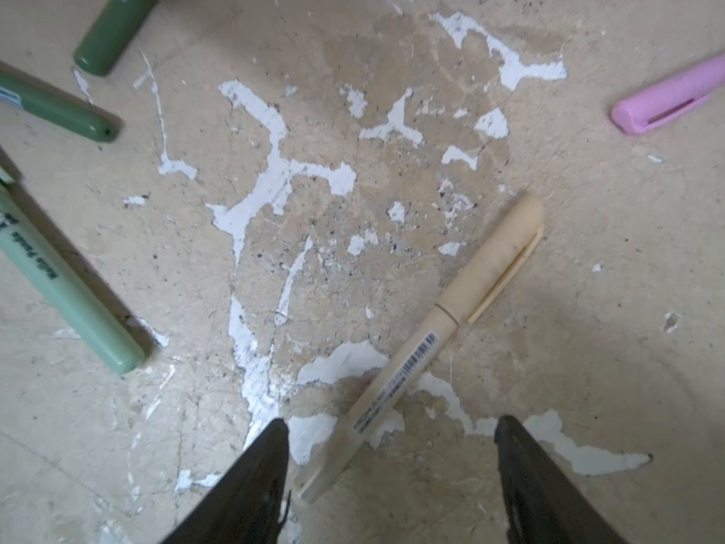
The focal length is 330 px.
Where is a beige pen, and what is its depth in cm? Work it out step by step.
Location: (430, 339)
Edges: (303, 500), (542, 205)
Size in pixels = sqrt((542 - 303)**2 + (500 - 205)**2) = 380 px
Physical size ~ 14.3 cm
Distance from the camera = focal length * physical size / size in pixels = 330 * 14.3 / 380 = 12.4 cm
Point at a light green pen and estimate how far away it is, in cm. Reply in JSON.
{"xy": [34, 264], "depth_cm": 11.5}
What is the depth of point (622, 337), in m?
0.138
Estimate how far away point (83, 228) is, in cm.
12.8
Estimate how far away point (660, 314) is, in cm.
14.1
